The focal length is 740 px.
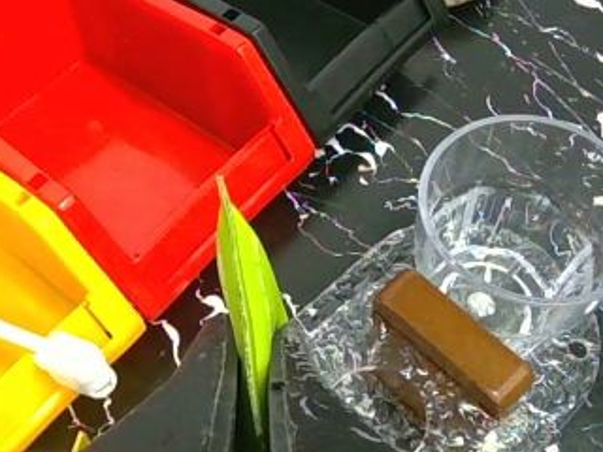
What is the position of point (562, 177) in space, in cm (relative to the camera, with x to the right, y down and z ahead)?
(10.6, -2.0, 30.6)

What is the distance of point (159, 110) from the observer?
42.0 cm

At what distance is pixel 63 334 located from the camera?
0.290 m

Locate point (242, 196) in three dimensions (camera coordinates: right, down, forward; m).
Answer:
(-0.028, -0.014, 0.346)

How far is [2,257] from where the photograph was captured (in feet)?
1.201

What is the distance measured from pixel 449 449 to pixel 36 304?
211mm

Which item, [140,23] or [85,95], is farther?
[85,95]

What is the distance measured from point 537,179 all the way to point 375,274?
0.090 meters

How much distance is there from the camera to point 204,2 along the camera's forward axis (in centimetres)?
35.3

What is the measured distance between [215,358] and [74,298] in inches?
9.37

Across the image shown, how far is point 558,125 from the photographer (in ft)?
0.956

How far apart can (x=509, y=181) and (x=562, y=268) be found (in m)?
0.049

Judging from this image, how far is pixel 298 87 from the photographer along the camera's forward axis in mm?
359

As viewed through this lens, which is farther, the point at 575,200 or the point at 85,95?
the point at 85,95

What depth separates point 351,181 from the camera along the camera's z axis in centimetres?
39.4

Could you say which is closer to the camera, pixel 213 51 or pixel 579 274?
pixel 579 274

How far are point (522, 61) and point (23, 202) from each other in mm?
294

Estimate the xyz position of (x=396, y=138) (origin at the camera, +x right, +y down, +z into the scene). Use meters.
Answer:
(0.052, -0.048, 0.409)

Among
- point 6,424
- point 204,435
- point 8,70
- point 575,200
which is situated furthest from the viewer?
point 8,70

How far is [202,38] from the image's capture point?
1.147 feet

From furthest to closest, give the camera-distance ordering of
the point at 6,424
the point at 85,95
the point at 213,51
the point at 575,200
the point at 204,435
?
the point at 85,95 > the point at 213,51 > the point at 575,200 > the point at 6,424 > the point at 204,435

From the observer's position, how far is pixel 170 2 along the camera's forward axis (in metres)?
0.357

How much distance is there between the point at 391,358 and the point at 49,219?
146mm
